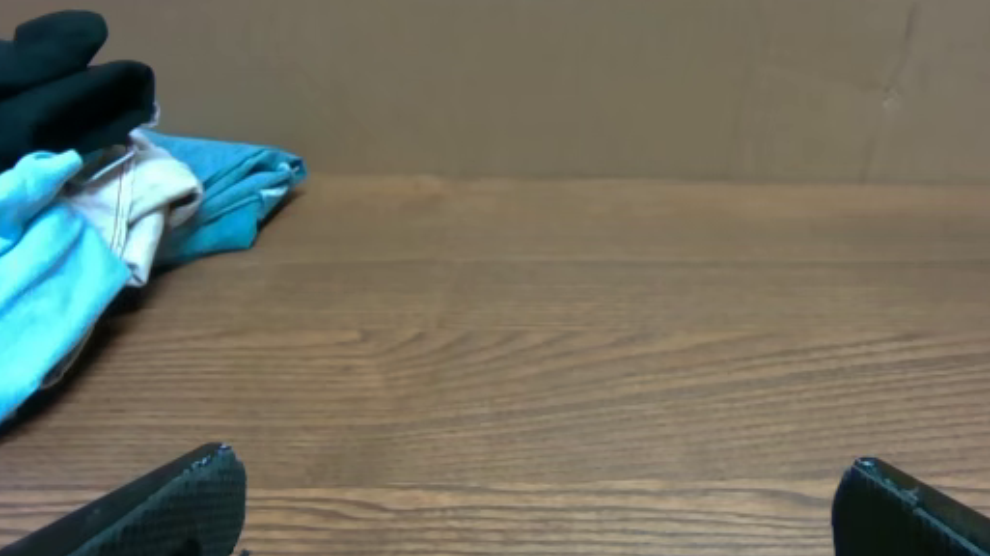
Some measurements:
Prompt: How far in front of the end effector tip, along its axis, is the cloth at <26, 275>, in cm?
Response: 22.0

Prompt: Checking alignment with the cloth at <26, 275>: does the arm go left or right?
Response: left

